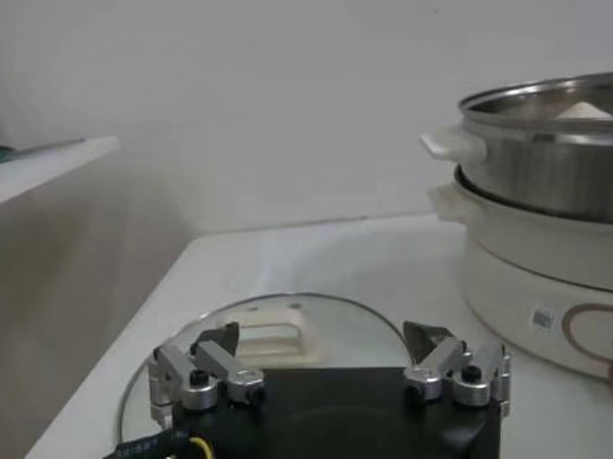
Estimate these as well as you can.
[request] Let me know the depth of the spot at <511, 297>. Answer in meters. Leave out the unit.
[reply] 0.371
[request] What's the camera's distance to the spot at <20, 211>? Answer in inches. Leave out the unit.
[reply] 31.0
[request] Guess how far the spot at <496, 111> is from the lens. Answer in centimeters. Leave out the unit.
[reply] 46.6
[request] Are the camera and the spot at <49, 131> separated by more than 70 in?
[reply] No.
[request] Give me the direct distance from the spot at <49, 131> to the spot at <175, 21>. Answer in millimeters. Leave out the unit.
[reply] 308
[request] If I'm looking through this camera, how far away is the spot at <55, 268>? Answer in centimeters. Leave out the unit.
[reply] 83.1
